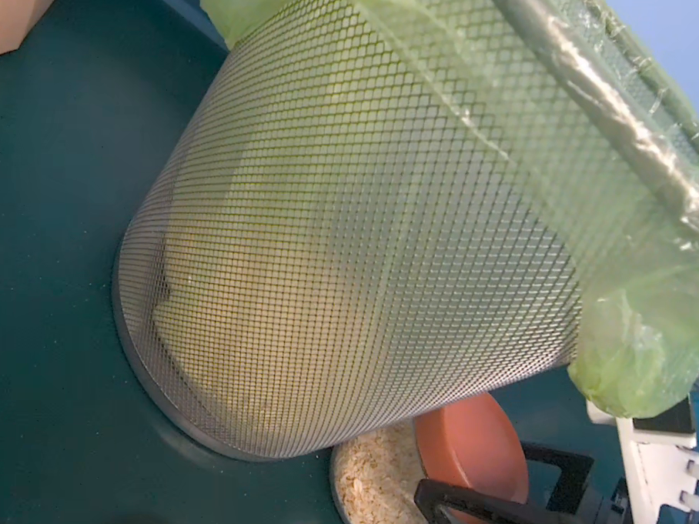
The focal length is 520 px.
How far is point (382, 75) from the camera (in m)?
0.168
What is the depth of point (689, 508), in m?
0.245
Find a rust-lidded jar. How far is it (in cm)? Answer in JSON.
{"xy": [473, 454], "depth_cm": 29.6}
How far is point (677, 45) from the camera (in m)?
0.501
